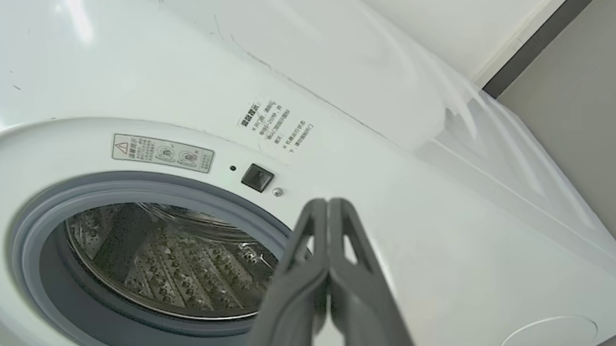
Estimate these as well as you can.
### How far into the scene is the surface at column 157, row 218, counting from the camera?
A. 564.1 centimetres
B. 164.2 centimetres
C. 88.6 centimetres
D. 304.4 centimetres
C. 88.6 centimetres

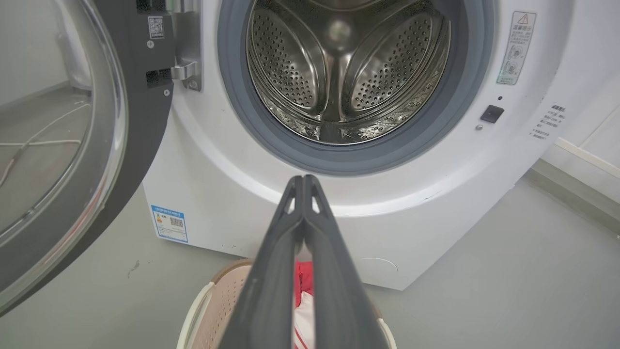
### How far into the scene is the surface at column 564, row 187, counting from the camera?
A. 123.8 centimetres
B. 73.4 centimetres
A. 123.8 centimetres

